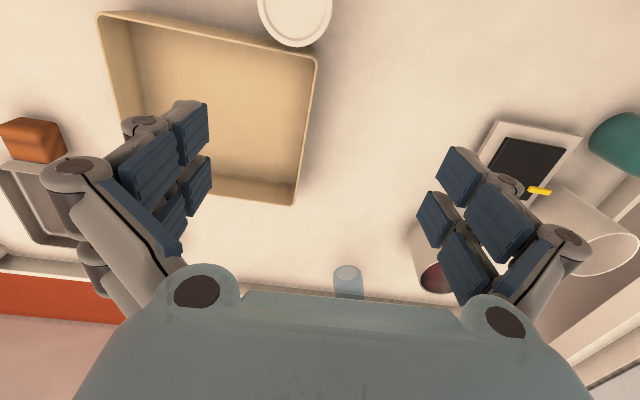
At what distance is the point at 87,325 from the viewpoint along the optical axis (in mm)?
2123

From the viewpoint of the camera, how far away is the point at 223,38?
27.3 cm

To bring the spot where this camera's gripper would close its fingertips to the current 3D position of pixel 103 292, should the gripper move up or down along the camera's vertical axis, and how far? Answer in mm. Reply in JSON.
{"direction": "down", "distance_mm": 49}

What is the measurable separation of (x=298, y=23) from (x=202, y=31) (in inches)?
4.16

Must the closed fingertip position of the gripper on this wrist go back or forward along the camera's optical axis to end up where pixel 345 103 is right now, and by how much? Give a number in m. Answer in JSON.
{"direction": "forward", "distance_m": 0.222}

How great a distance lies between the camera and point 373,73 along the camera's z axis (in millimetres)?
348

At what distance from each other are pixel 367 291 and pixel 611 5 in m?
0.565

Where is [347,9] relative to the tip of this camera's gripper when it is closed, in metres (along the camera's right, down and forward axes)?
(0.028, -0.196, 0.161)

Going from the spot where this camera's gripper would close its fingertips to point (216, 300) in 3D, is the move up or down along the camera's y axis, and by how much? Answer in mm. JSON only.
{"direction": "down", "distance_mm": 36}

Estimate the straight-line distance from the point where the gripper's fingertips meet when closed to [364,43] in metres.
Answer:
0.252

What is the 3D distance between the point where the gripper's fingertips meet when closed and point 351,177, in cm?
29.5

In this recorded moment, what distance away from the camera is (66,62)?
1.120 ft

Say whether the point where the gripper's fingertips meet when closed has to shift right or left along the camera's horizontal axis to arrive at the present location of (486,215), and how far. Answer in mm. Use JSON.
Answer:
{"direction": "right", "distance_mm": 63}

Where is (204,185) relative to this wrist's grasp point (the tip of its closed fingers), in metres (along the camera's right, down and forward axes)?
(-0.062, 0.011, -0.008)

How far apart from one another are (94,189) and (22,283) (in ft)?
8.925

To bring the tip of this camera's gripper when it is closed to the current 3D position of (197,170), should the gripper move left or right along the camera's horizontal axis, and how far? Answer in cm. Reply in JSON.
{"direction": "left", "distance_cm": 6.2}

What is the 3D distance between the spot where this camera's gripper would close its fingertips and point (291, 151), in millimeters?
269

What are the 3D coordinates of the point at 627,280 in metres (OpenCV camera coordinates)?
(0.609, 0.159, 0.544)

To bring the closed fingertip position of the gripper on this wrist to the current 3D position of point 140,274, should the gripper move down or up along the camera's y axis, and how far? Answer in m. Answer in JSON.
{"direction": "down", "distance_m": 0.033}

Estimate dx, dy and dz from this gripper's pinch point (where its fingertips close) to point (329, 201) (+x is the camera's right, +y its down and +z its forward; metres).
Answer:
(0.013, 0.020, 0.319)
